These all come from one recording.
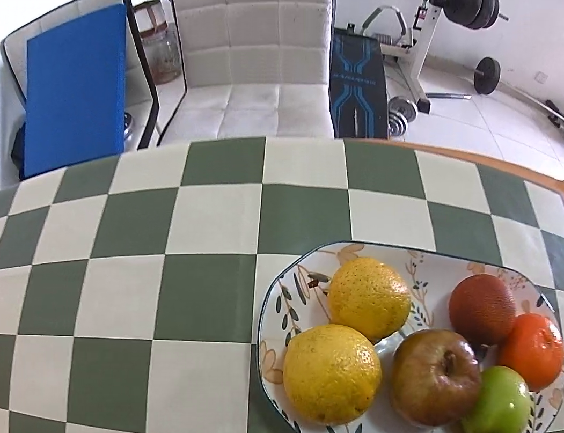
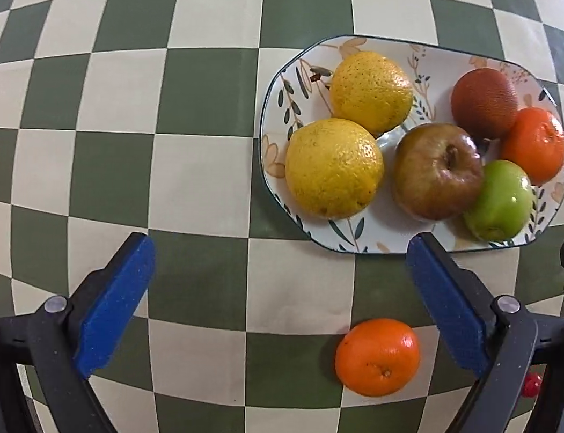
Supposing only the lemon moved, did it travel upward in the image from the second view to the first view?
No.
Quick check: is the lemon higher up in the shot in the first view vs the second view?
No.
